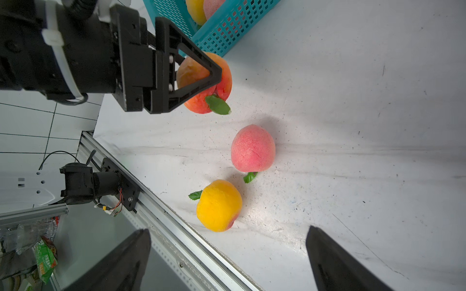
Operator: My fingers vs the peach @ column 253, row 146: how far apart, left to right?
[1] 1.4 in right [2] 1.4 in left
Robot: 1
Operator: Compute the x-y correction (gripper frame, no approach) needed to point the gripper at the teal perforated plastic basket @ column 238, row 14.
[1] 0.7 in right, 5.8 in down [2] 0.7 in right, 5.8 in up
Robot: 2
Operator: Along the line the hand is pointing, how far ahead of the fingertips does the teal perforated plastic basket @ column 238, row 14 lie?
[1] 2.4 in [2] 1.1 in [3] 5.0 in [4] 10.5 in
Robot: 4
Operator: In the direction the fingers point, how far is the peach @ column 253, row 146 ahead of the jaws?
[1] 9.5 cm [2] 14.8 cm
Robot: 2
